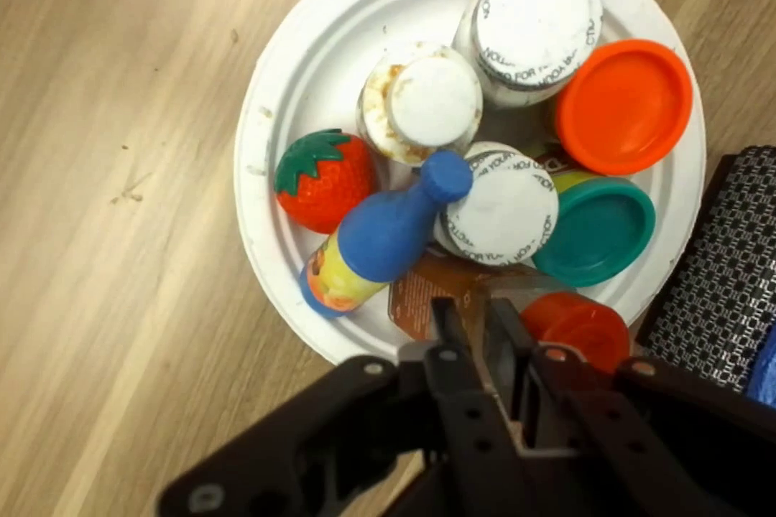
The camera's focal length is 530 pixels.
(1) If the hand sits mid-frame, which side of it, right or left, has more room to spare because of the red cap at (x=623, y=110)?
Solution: Left.
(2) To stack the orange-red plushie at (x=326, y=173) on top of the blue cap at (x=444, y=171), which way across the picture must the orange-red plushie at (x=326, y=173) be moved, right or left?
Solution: Right.
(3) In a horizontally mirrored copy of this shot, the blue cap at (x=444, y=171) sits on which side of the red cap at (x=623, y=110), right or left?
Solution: Right.
